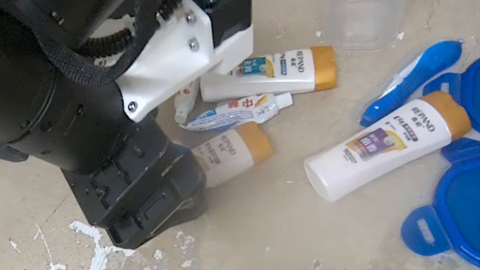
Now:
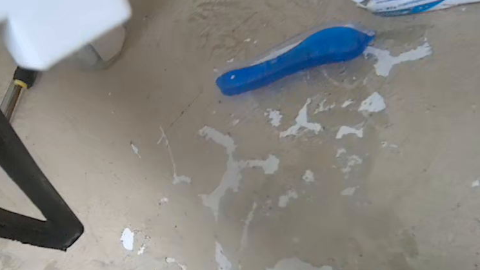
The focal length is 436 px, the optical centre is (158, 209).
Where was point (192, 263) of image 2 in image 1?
out of view
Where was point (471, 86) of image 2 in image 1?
[258, 182]
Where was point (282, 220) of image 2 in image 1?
out of view
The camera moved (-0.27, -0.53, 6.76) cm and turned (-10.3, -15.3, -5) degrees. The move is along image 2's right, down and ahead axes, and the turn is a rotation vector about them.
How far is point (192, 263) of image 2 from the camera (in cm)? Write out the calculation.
Match in image 1: out of view, so can't triangulate
Depth ≈ 30.4 cm
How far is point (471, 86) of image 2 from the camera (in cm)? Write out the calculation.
Match in image 1: (258, 182)
Lens distortion: small, but non-square pixels can throw off triangulation
Depth ≈ 25.8 cm
